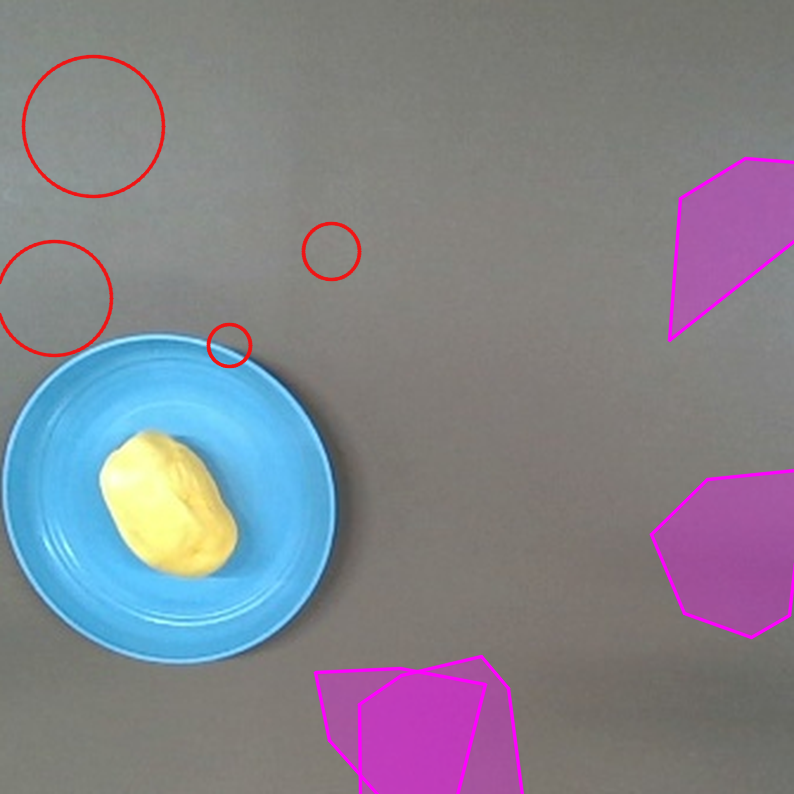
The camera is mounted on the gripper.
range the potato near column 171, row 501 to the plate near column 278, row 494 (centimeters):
6.7
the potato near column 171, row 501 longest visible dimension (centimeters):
8.6
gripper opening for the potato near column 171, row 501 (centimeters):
6.1
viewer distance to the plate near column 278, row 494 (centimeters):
55.5
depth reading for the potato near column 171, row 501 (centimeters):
51.4
